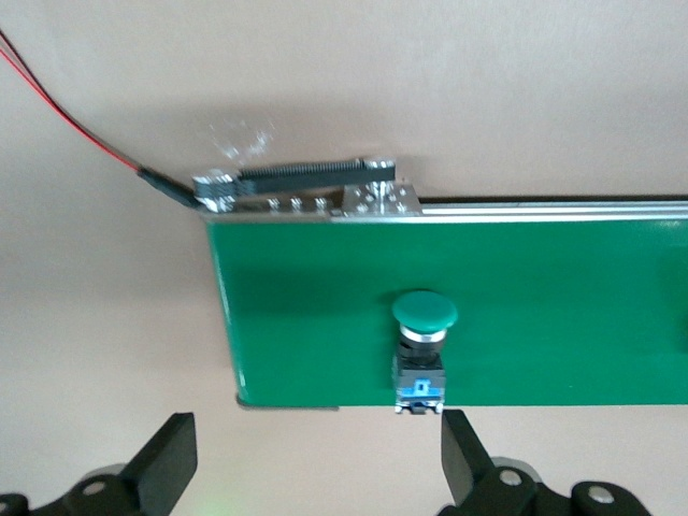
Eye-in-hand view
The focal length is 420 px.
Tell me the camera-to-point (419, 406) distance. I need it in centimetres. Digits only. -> 28.0
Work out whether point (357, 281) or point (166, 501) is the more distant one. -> point (357, 281)
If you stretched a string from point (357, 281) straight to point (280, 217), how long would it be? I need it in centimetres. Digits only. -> 6.3
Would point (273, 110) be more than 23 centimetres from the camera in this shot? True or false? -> True.
